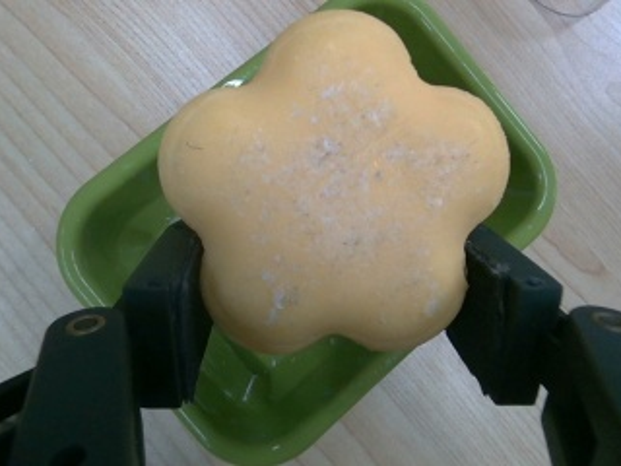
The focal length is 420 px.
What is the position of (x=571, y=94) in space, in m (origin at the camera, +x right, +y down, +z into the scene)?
(0.103, -0.055, 0.169)

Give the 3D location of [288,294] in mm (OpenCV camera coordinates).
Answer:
(-4, 10, 71)

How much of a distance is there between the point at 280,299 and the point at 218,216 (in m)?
0.017

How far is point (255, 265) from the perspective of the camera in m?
0.070

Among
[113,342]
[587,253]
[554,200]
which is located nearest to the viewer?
[113,342]

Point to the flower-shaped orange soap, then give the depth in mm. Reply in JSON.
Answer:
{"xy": [336, 179], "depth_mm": 69}

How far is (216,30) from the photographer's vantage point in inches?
6.00

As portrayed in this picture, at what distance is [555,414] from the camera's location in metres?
0.068

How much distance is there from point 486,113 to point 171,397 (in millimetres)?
73

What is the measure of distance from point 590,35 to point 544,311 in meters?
0.158

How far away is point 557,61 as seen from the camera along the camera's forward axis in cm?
16.9

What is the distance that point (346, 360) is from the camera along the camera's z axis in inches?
4.63

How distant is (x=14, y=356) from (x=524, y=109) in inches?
8.04

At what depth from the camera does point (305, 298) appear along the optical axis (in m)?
0.071

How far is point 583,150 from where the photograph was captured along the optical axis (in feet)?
0.550

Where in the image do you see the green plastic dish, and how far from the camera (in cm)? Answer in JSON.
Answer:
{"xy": [98, 224], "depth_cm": 11.3}

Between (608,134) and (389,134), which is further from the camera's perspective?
(608,134)

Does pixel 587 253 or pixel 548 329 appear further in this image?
pixel 587 253

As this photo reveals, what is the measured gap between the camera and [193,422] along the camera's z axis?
0.334 ft
